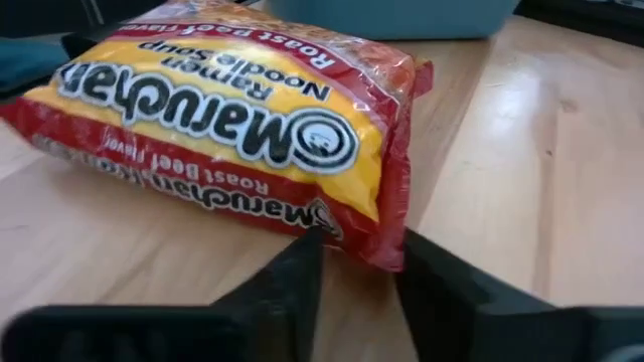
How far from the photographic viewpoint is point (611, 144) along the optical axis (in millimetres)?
168

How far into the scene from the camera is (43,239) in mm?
102

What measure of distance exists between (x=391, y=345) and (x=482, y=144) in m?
0.11

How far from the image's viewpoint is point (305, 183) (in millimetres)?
91

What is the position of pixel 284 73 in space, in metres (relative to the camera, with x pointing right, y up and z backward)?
(-0.013, 0.036, -0.108)

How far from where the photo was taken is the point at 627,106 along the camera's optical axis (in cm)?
19.8

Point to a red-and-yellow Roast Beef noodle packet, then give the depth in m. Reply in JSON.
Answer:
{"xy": [222, 111], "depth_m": 0.095}

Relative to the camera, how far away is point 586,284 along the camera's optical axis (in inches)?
4.30

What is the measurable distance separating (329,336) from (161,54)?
103 millimetres

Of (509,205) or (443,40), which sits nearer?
(509,205)

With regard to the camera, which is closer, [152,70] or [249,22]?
[152,70]

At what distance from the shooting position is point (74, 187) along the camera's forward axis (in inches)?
4.60

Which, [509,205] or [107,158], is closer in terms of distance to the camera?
[107,158]

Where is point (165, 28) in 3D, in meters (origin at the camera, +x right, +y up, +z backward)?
(-0.060, 0.059, -0.122)

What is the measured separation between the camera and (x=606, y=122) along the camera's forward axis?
0.18 metres

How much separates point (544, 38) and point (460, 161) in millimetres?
200

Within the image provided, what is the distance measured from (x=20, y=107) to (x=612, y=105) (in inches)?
11.38

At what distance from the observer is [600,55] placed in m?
0.25
